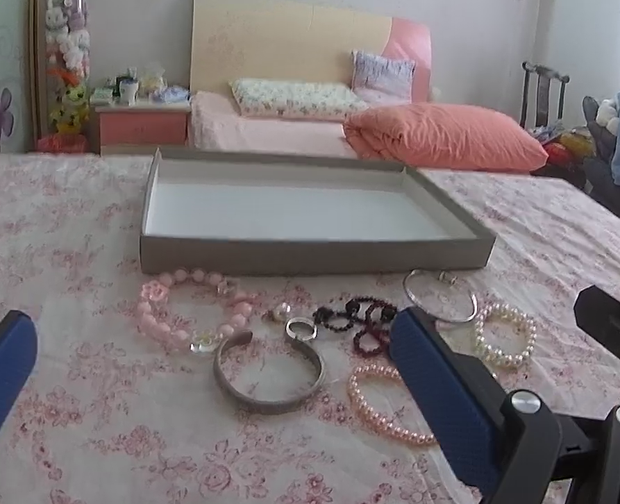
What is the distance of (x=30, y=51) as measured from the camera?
1703mm

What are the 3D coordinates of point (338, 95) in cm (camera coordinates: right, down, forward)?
(17.0, -80.6, 212.9)

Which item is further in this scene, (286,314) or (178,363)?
(286,314)

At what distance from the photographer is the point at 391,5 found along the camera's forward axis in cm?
230.0

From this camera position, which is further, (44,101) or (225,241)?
(44,101)

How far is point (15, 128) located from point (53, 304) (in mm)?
1946

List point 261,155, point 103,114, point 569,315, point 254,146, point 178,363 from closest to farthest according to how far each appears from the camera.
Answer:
1. point 178,363
2. point 569,315
3. point 261,155
4. point 254,146
5. point 103,114

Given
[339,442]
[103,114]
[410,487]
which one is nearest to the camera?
[410,487]

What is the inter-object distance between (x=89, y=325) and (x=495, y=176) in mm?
674

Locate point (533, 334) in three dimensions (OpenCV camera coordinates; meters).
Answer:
(0.188, 0.072, 0.315)

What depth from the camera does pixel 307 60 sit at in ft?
7.358

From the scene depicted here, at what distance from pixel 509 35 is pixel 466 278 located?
311.6 cm

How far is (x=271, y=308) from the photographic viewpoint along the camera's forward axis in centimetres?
31.0

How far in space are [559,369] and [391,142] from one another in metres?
1.247

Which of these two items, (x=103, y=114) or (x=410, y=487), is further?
(x=103, y=114)

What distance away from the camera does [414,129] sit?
1.369m

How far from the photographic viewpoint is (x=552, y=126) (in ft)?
7.858

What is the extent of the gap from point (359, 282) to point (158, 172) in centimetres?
26.8

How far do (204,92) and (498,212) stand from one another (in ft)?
6.475

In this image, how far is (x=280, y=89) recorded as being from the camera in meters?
2.058

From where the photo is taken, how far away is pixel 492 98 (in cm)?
288.2

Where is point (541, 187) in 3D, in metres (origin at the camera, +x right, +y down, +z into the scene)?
(0.438, -0.102, 0.704)

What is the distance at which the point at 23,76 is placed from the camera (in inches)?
65.25
